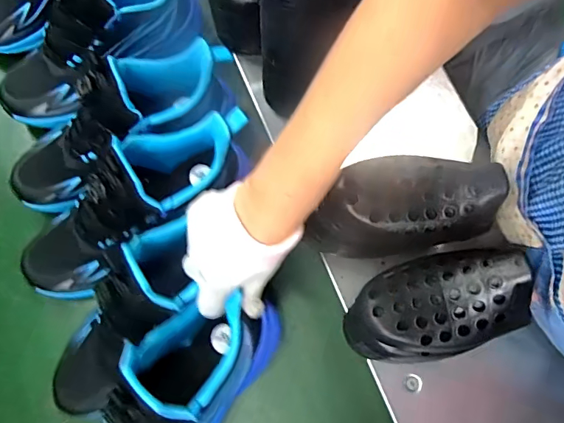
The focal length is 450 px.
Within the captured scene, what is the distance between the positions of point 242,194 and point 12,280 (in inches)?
12.83

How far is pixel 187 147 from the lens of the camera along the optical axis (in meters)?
0.477

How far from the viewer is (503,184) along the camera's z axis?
370mm

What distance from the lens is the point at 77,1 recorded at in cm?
44.4

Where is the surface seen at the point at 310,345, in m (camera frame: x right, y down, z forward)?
(0.032, 0.147, 0.495)

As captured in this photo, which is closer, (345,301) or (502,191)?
(502,191)

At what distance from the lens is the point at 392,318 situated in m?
0.384

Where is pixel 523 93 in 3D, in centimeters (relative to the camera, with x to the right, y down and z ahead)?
(24.6, -12.0, 45.8)

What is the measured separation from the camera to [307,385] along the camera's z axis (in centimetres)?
48.3

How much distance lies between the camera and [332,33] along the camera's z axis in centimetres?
40.8

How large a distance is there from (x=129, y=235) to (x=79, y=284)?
83 mm

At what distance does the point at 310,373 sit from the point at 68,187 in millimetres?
327

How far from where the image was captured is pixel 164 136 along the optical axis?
45.1cm

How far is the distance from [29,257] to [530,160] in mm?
470

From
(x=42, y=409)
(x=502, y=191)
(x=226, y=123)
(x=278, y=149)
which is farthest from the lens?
(x=42, y=409)

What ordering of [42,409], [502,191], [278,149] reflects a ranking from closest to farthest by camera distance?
[278,149] → [502,191] → [42,409]

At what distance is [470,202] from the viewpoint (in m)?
0.376

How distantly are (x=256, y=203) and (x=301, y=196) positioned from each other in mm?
37

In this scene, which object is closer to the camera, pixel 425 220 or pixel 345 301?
pixel 425 220

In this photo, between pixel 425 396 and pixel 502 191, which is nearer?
pixel 502 191

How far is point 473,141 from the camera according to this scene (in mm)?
528

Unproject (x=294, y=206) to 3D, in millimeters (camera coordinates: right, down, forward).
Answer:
(9, -4, 331)

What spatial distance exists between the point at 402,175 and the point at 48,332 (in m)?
0.411
